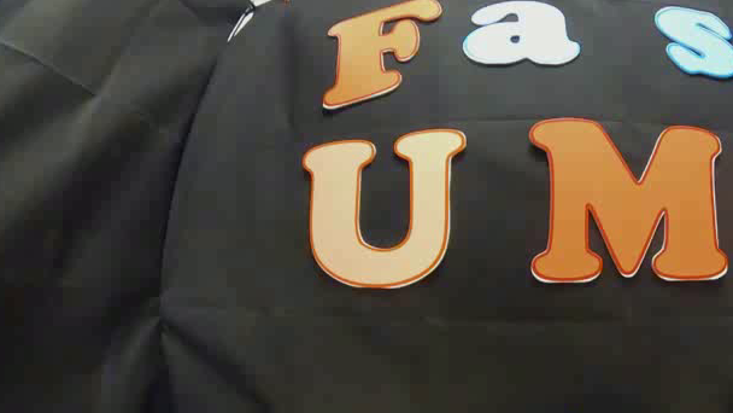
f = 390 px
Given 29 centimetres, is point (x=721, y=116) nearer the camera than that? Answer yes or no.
No.
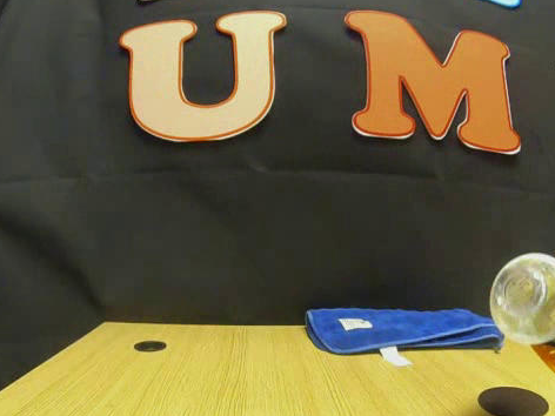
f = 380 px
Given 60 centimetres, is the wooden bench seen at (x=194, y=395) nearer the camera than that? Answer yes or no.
Yes.
